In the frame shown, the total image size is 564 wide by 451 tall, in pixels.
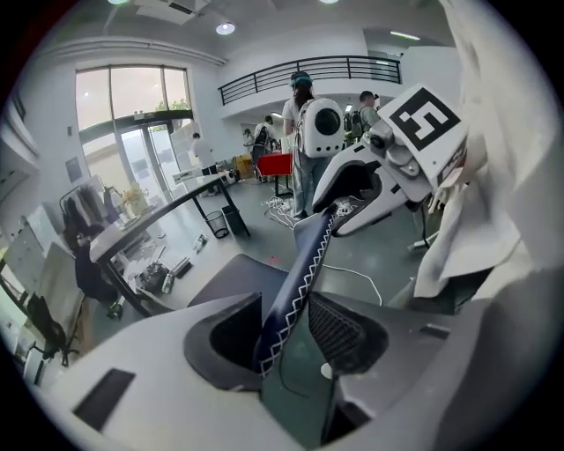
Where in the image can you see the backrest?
(300, 263)

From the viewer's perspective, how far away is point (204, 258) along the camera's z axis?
1.306m

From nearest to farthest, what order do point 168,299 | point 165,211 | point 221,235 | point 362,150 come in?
point 362,150, point 165,211, point 168,299, point 221,235

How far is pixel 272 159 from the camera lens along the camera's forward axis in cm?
191.5

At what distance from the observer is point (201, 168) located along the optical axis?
264.6cm

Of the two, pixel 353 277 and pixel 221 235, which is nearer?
pixel 353 277

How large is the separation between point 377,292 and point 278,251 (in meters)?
0.917

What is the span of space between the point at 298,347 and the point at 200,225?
2.041 m

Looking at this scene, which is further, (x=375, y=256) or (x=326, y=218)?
(x=375, y=256)

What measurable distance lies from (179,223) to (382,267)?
305.2 cm

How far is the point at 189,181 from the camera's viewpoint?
3.706ft

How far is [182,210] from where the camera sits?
2641 millimetres

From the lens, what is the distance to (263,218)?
6.032 feet

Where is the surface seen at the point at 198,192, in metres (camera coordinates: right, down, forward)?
(-0.637, -0.252, 0.873)

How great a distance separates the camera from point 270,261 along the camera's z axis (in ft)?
3.911

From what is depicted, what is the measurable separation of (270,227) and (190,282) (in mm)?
1053

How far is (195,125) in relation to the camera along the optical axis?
2463 mm

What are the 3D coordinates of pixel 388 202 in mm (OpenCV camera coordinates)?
(111, -26, 121)
